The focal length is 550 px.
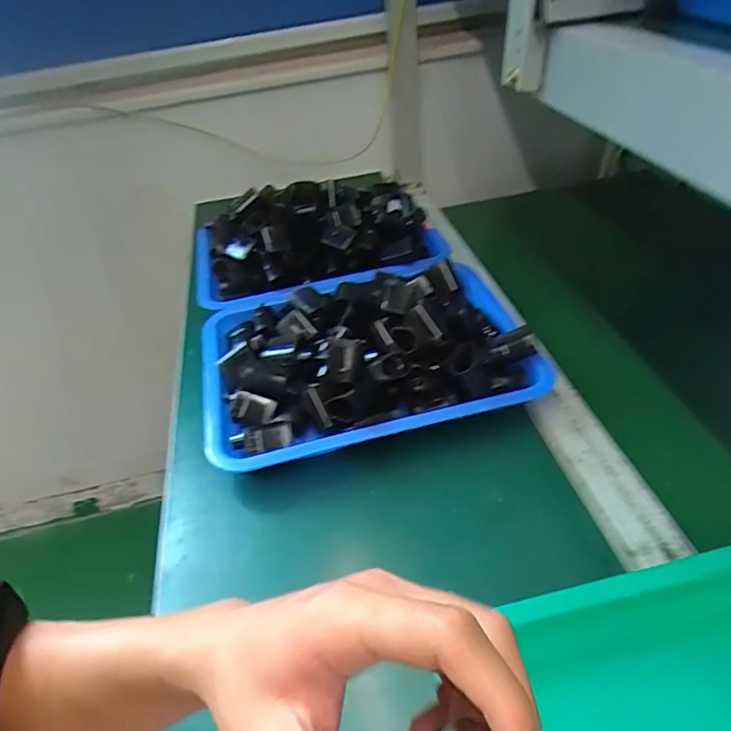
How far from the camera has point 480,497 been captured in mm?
455

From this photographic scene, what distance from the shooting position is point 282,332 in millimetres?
598

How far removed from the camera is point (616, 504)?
443 millimetres

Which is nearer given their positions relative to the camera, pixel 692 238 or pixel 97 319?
pixel 692 238

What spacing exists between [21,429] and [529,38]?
4.232 ft

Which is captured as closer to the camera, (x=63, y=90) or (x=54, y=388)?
(x=63, y=90)

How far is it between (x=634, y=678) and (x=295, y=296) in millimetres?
490

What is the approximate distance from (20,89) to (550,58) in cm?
71.1

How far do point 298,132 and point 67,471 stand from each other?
3.221 ft

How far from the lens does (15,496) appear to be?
1.355 metres

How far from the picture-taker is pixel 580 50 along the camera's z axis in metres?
0.505

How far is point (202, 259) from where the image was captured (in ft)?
2.555

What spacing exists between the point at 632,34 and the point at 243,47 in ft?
1.857

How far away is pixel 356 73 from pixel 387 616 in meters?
0.885

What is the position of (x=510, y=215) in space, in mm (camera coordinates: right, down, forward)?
(256, -265, 977)

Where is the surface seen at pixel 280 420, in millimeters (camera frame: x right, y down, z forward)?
(-80, 52, 523)

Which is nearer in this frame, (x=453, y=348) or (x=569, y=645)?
(x=569, y=645)

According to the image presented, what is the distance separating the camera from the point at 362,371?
54.1 cm

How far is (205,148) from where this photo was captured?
3.089 ft

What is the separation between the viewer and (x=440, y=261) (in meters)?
0.707

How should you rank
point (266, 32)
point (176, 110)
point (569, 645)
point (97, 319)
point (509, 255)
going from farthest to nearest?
point (97, 319)
point (509, 255)
point (176, 110)
point (266, 32)
point (569, 645)

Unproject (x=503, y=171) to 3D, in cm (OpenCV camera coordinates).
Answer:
(27.1, -38.0, 108.4)

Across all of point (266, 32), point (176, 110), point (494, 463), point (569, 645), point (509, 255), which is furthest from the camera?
point (509, 255)
